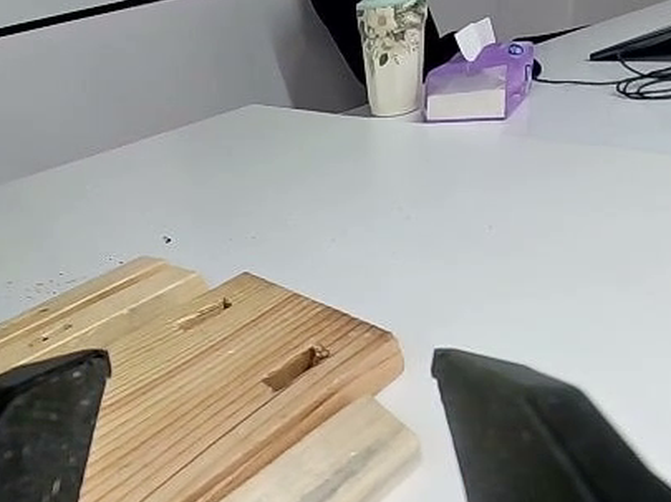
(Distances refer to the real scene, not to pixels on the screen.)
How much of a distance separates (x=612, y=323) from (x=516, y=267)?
0.244ft

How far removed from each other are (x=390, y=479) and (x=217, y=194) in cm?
42.8

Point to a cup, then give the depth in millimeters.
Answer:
(393,47), 709 millimeters

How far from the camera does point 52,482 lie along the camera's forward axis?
70mm

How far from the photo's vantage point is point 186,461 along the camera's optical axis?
194mm

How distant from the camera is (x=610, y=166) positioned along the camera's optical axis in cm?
46.3

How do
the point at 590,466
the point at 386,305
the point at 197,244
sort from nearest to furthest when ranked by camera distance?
1. the point at 590,466
2. the point at 386,305
3. the point at 197,244

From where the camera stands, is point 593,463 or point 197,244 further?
point 197,244

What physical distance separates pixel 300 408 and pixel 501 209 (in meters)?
0.267

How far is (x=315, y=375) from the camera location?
232 millimetres

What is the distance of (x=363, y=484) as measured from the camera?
0.186m

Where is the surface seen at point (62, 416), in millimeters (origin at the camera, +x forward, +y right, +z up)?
(75, -44, -27)

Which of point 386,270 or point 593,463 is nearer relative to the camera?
point 593,463

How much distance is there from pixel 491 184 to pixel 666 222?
139mm

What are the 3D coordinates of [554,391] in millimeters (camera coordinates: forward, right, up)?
(72, 31, -20)

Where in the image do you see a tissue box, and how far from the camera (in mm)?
[479,83], 643 mm

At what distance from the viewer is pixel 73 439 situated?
0.077m

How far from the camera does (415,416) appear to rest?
229 mm

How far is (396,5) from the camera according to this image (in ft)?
2.249
